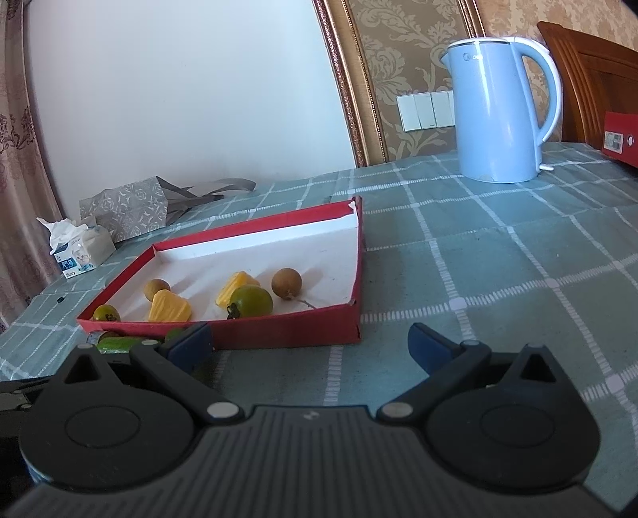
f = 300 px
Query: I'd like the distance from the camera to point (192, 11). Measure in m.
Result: 0.611 m
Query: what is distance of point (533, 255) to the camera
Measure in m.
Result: 0.216 m
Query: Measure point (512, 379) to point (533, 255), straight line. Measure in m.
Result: 0.220 m
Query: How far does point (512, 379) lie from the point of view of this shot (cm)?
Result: 5.9 cm
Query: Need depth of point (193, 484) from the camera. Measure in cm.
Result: 3.5 cm
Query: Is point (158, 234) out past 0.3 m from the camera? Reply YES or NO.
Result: YES
